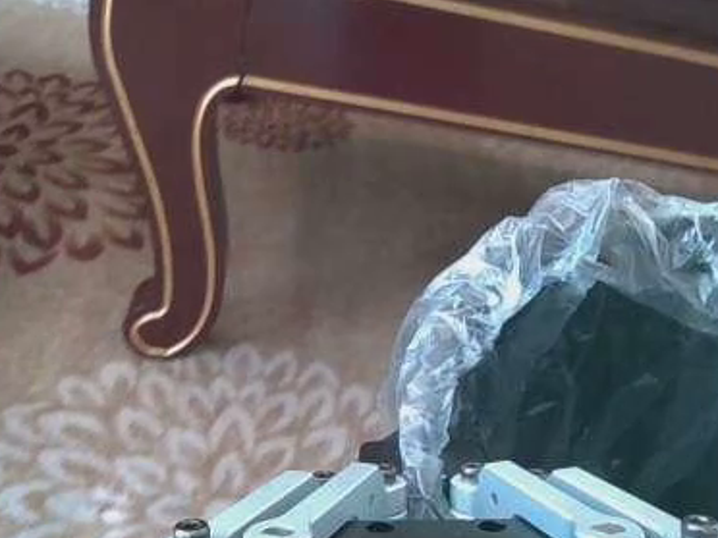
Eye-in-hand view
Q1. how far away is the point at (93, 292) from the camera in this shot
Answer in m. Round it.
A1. 0.87 metres

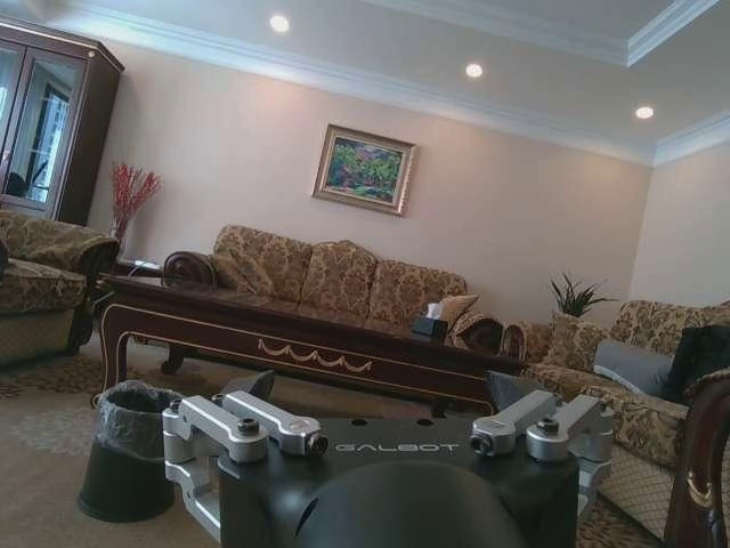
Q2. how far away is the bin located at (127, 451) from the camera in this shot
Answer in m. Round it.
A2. 1.05 metres

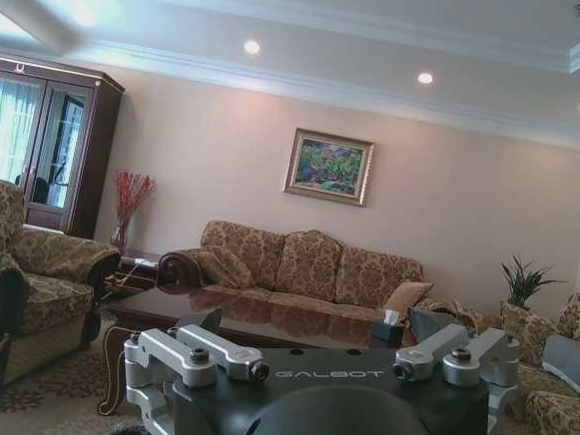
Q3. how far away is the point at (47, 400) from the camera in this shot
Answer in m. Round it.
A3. 1.82 metres

